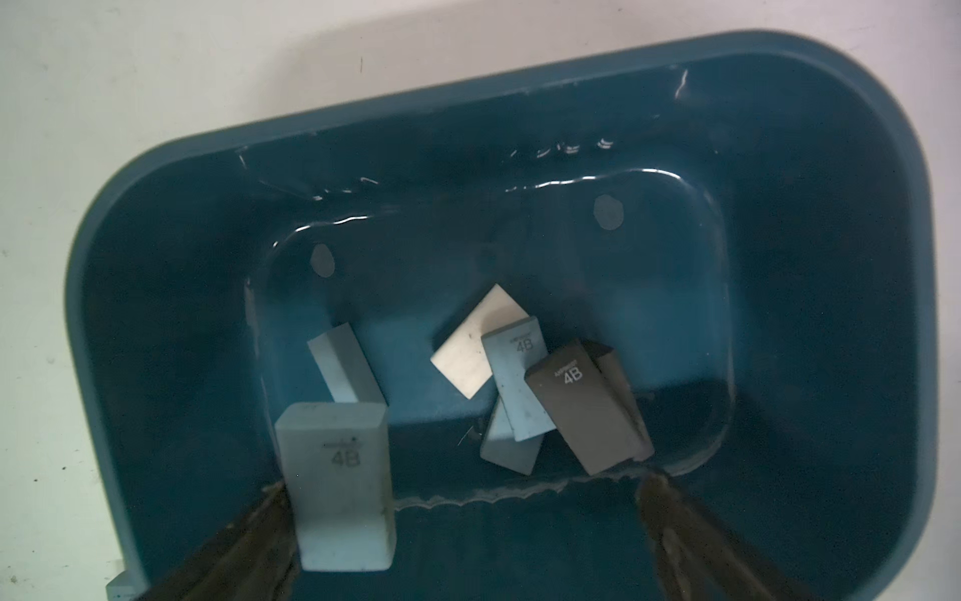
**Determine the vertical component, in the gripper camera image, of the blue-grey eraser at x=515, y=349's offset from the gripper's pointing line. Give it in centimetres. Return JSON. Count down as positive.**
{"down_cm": -0.7}

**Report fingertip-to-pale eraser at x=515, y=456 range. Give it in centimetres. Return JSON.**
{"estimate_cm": 6.6}

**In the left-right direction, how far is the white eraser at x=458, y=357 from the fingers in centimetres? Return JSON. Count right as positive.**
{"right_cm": -0.8}

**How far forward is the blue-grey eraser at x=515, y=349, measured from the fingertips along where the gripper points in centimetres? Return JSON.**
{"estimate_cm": 5.3}

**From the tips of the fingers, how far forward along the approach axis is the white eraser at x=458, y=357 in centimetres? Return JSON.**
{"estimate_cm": 6.1}

